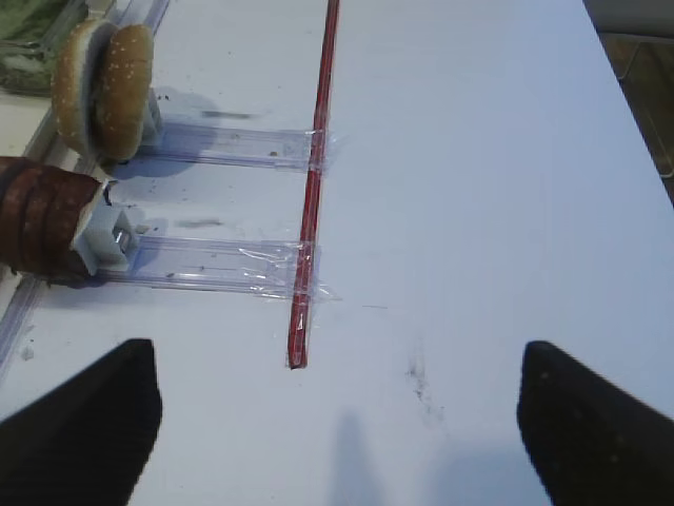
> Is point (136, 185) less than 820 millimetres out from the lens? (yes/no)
Yes.
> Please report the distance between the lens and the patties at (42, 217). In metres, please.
0.279 metres or so.
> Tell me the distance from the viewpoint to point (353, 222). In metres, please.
0.359 metres from the camera.
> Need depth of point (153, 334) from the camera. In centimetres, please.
I'd say 30.2 centimetres.
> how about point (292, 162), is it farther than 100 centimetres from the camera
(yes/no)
No.
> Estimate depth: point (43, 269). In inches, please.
About 11.4 inches.
